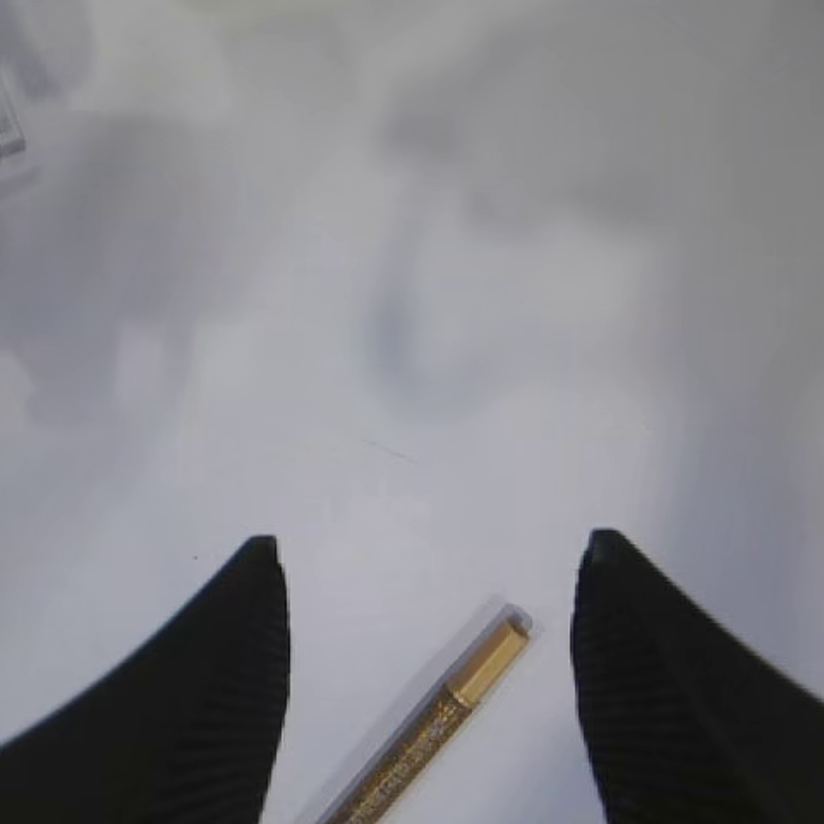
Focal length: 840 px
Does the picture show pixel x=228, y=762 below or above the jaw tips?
Below.
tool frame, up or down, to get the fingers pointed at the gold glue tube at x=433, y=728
Down.
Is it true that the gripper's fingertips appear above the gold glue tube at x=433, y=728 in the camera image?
Yes.
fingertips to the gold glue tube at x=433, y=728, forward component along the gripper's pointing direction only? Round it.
Approximately 12 centimetres.
